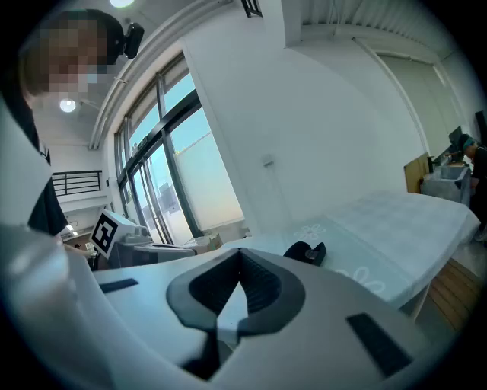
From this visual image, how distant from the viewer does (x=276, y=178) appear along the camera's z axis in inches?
35.80

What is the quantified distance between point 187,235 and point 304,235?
1725 mm

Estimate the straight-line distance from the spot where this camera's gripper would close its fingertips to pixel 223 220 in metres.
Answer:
1.406

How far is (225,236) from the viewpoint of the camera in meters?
1.588

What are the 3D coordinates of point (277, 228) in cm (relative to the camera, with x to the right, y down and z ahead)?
(29.3, 31.0, 94.7)

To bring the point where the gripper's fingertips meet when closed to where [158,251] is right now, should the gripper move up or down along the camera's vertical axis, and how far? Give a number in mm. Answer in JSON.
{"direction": "down", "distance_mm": 37}

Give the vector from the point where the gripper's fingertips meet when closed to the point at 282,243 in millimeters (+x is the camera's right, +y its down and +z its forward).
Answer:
(198, 192, 411)

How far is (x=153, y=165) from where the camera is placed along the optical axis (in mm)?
1760

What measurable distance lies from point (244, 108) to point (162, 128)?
146.8 centimetres

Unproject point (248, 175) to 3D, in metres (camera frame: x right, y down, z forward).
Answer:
(0.043, -0.142, 0.969)

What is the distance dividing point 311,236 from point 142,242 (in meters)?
0.591

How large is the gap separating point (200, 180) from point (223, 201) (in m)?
0.430

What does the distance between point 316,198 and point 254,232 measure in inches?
23.61

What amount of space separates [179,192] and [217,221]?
28.82 inches

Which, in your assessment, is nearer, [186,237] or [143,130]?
[186,237]

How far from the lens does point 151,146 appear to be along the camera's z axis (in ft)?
5.487

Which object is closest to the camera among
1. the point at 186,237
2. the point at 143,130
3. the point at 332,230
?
the point at 332,230

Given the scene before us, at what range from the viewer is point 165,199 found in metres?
1.722

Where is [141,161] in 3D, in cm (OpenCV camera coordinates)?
(-204.6, -62.3, 181.3)

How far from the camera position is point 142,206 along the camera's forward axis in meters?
1.975

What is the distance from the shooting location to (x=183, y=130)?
59.28 inches

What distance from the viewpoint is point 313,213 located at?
84.1cm

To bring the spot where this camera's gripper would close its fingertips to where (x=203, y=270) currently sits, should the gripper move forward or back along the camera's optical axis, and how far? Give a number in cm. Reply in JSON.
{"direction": "back", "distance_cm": 4.6}

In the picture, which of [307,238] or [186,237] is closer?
[307,238]

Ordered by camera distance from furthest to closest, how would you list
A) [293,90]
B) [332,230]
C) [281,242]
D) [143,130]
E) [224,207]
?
[143,130], [224,207], [293,90], [281,242], [332,230]

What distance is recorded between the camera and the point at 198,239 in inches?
50.22
